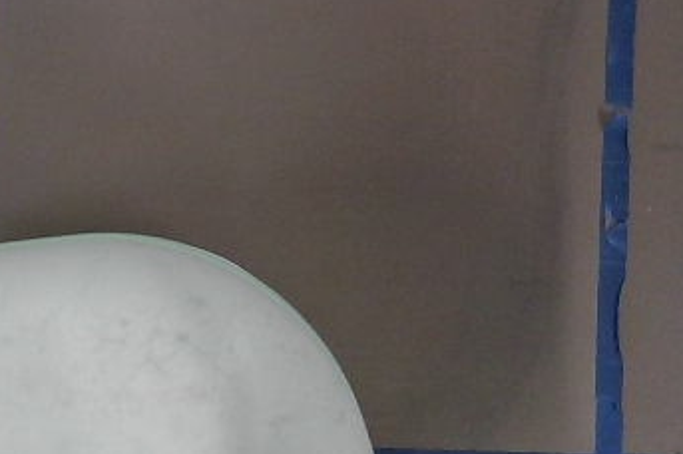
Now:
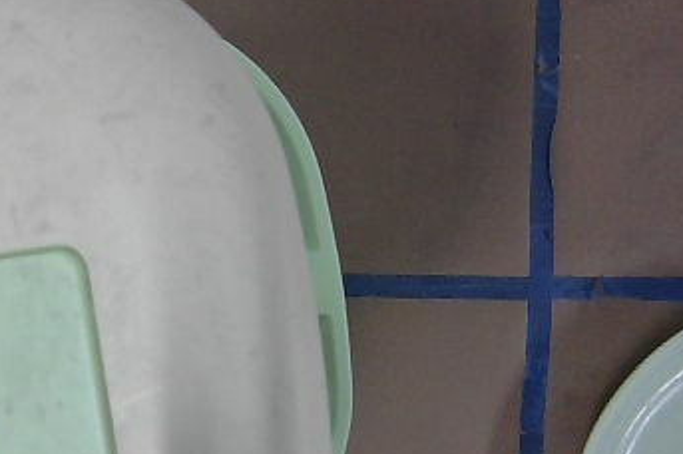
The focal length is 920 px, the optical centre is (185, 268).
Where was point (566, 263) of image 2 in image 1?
[638, 441]
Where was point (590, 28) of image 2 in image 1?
[663, 179]
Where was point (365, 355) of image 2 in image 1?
out of view
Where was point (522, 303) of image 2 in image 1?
out of view
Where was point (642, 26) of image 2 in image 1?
out of view
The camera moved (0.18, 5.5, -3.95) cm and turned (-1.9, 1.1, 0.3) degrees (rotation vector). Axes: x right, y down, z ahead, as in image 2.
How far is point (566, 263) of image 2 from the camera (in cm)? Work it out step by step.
Same point in image 1: (638, 441)
Lens distortion: small
Without the rotation = (638, 441) rotated by (1.9, -1.1, -0.3) degrees = (615, 406)
Shift in y = 406 - 263 = 143 px
Pixels from centre = 406 - 268 = 138 px
Depth = (focal length × move down - pixels from centre × move ahead) / shift = (920 × 5.5 - 138 × (-3.95)) / 143 = (5060 - (-545.1)) / 143 = 5605.1 / 143 = 39.2 cm
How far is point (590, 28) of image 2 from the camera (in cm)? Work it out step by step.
Same point in image 1: (663, 179)
Lens distortion: small
Without the rotation = (663, 179) rotated by (1.9, -1.1, -0.3) degrees = (642, 147)
Shift in y = 147 - 28 = 119 px
Pixels from centre = 147 - 268 = -121 px
Depth = (focal length × move down - pixels from centre × move ahead) / shift = (920 × 5.5 - (-121) × (-3.95)) / 119 = (5060 - 477.95) / 119 = 4582.05 / 119 = 38.5 cm
